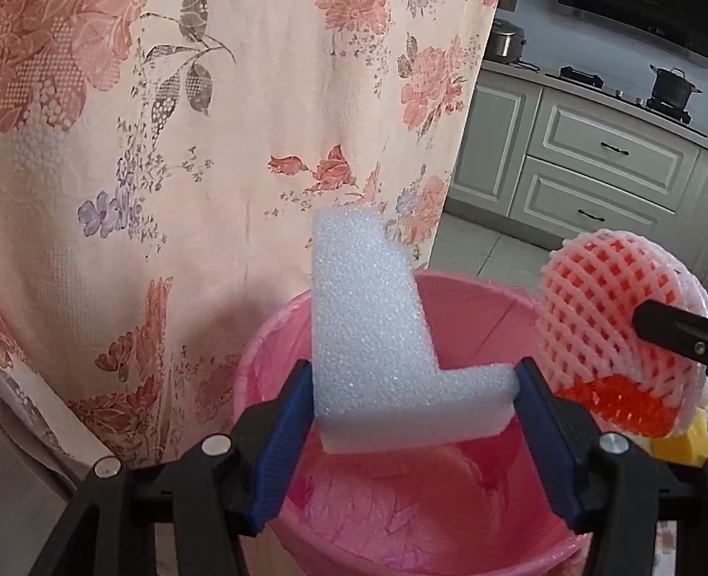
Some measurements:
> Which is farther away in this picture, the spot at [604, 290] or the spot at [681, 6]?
spot at [681, 6]
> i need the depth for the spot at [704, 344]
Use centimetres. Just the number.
10.5
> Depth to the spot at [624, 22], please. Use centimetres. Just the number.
130.6
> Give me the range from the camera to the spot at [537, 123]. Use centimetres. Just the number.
145.5
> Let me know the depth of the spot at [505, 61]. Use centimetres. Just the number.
152.5
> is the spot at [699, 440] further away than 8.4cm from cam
yes
